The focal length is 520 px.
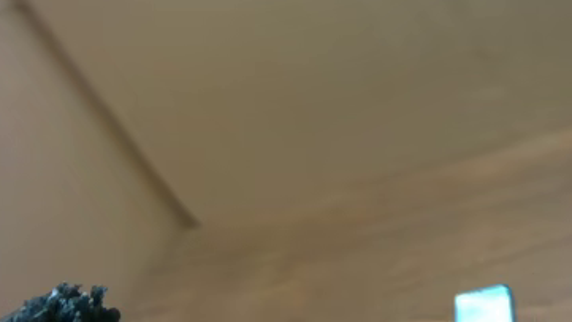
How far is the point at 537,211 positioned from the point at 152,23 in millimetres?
804

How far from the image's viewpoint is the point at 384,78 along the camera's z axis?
940mm

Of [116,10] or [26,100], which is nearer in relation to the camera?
[116,10]

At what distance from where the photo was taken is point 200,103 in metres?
1.14

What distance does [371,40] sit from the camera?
35.62 inches

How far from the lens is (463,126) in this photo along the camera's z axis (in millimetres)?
934

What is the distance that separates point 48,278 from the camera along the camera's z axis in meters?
1.11

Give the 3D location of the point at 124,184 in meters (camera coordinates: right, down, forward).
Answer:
(-0.382, 0.054, 1.302)

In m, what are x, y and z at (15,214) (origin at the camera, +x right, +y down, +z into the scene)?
(-0.526, 0.103, 1.092)

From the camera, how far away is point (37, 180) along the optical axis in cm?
114.3

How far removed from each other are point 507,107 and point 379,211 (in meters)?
0.31

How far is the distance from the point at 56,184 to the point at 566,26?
3.460 ft

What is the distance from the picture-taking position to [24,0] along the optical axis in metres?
1.22

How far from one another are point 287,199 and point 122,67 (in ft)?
1.52

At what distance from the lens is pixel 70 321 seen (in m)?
0.09

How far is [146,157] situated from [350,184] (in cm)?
51.7

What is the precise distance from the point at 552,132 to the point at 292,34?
19.97 inches

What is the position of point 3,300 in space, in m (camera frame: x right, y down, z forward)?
(-0.515, 0.255, 1.039)

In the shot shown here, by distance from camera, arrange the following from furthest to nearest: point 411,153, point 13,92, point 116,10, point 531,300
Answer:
point 13,92
point 116,10
point 411,153
point 531,300

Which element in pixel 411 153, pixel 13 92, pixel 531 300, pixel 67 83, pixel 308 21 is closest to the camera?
pixel 531 300

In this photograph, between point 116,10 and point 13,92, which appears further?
point 13,92

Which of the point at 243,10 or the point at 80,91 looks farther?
the point at 80,91

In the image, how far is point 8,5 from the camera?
1.20m
